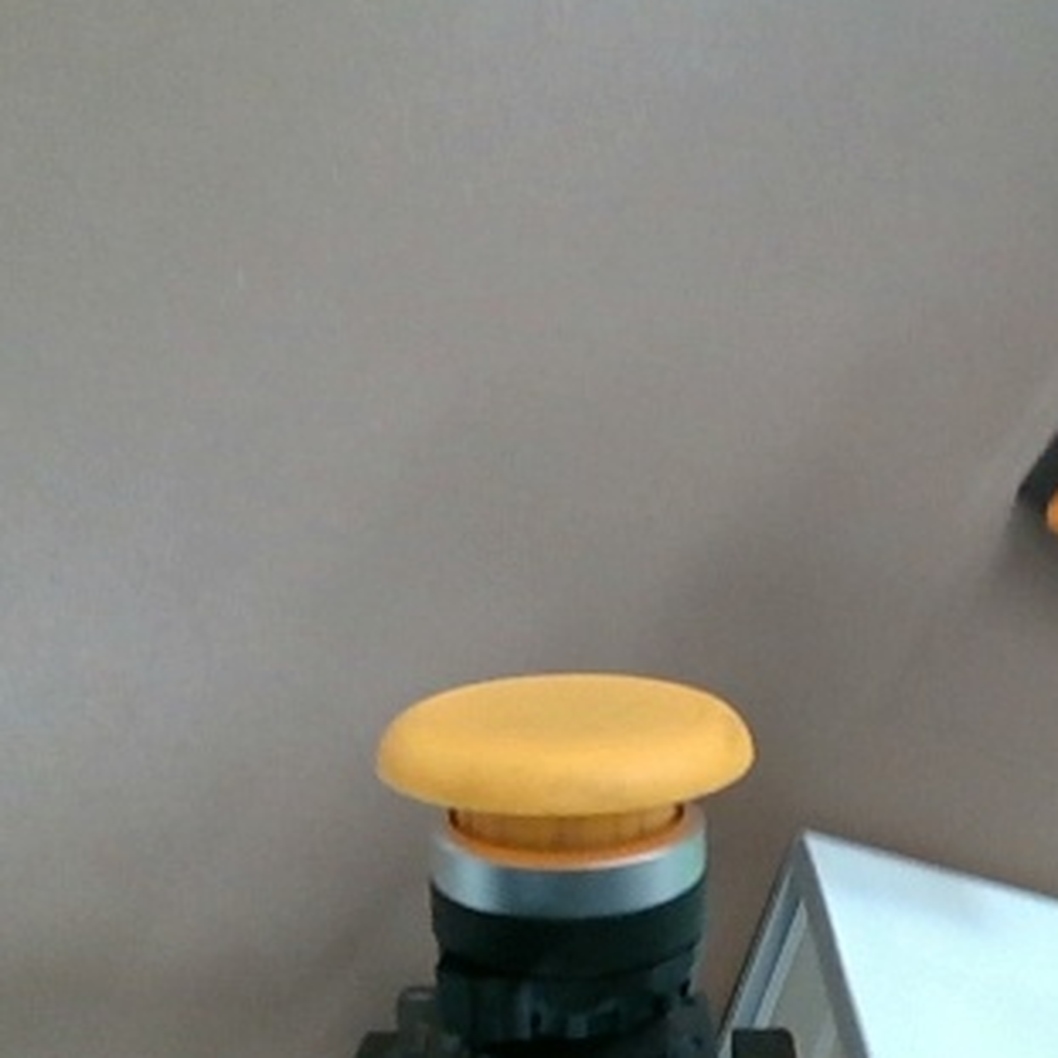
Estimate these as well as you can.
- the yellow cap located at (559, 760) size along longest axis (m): 0.04
